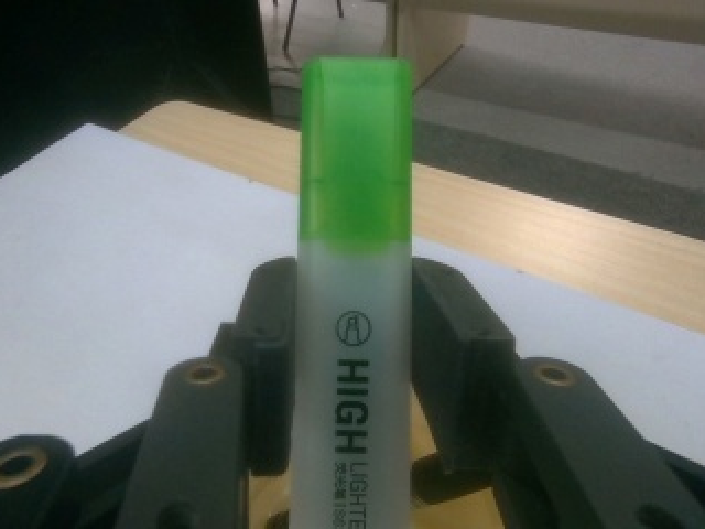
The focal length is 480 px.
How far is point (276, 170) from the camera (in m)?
0.402
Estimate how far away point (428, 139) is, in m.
1.580
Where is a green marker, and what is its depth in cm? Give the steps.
Pixel: (351, 457)
Opposite edges: (297, 293), (408, 294)
Size in pixels = sqrt((408 - 297)^2 + (294 - 293)^2) = 111 px
Physical size ≈ 1.9 cm
Depth = focal length * physical size / size in pixels = 480 * 1.9 / 111 = 8.2 cm
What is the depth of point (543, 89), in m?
1.729
